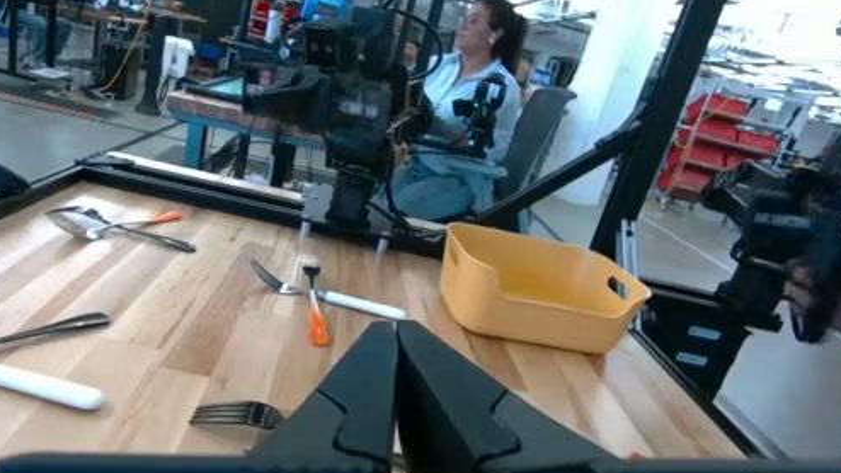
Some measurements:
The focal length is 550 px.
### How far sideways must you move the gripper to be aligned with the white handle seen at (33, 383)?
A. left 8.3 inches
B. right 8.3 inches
A

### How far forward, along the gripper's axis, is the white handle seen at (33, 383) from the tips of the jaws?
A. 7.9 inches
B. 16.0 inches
A

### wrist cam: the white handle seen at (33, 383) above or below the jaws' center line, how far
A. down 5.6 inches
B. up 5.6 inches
A

